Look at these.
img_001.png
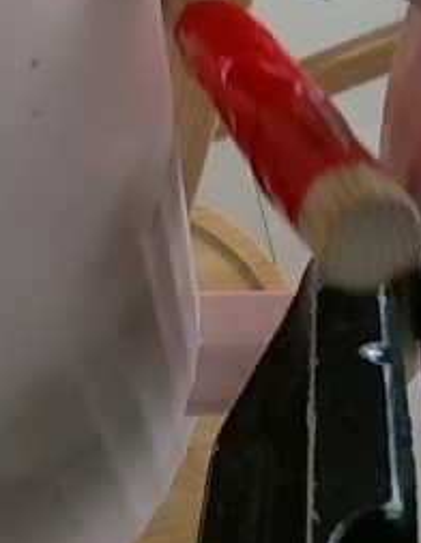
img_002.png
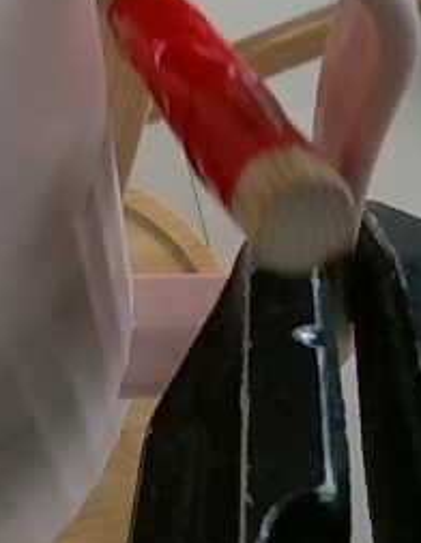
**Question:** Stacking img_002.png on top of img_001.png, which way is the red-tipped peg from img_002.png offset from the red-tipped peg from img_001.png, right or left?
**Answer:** Left

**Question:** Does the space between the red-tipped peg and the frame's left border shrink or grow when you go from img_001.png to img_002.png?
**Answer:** Shrink

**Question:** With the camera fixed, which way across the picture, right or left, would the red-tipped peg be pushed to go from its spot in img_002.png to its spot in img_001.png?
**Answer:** Right

